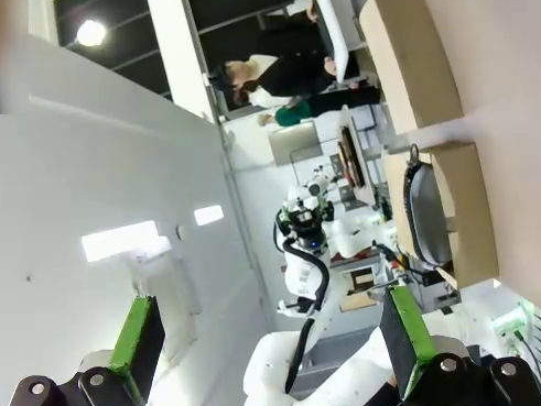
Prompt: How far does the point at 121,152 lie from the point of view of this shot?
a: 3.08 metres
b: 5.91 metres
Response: a: 3.08 metres

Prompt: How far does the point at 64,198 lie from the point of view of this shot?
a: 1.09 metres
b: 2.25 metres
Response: b: 2.25 metres

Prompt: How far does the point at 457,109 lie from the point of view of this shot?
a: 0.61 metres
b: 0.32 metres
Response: a: 0.61 metres

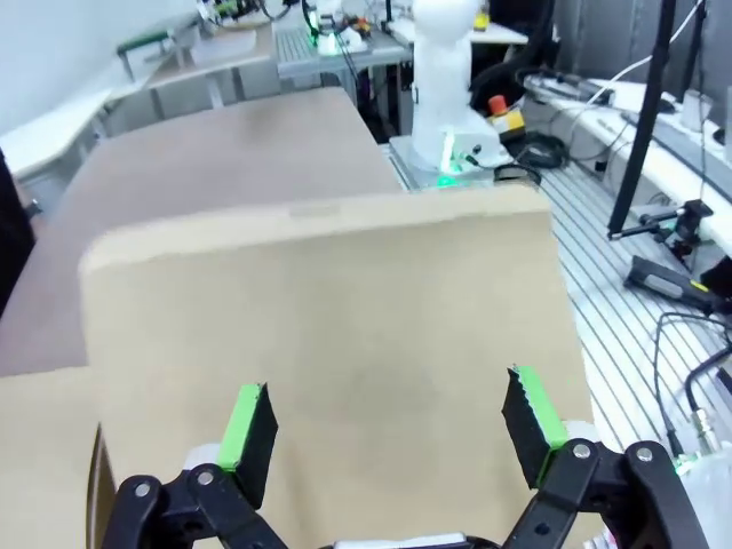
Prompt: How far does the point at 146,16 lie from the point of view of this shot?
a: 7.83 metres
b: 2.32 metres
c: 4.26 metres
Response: b: 2.32 metres

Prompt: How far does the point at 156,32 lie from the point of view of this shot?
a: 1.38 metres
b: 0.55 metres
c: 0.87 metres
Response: a: 1.38 metres

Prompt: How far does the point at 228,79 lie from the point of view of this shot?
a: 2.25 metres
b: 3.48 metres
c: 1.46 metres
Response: a: 2.25 metres

